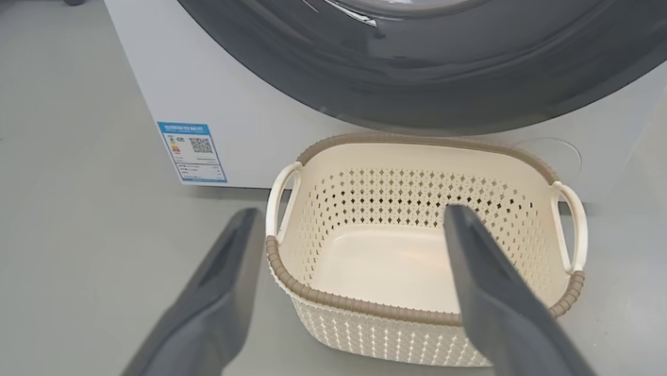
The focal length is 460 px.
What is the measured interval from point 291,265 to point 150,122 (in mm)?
472

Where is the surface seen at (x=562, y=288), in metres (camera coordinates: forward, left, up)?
(0.400, -0.200, -0.088)

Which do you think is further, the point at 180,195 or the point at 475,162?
the point at 180,195

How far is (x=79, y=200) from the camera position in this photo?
676mm

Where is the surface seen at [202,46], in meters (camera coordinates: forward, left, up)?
(0.485, 0.138, 0.149)

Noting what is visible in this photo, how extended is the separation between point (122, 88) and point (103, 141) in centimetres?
15.0

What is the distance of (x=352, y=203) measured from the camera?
583 mm

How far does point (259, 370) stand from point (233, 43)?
1.110ft

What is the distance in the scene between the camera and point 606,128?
1.659 ft

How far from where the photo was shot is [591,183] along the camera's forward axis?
0.572m

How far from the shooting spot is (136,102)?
0.833 metres

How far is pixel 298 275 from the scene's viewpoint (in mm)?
479

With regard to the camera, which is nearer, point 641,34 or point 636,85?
point 641,34

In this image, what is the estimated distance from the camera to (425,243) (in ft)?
1.966

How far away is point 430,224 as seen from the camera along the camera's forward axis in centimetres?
59.9

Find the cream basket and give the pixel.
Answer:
(355,300)

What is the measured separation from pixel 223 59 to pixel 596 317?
510 mm

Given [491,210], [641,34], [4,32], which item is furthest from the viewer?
[4,32]
